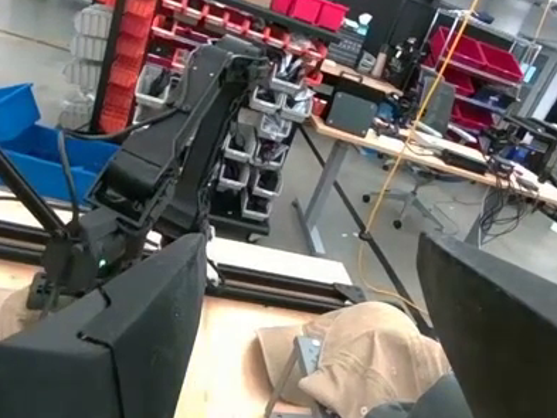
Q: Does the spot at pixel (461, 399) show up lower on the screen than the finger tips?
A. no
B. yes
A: B
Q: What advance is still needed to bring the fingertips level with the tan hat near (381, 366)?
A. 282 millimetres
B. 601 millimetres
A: A
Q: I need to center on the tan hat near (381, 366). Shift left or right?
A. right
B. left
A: A
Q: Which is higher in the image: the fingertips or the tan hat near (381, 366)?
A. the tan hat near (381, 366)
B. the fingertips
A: B
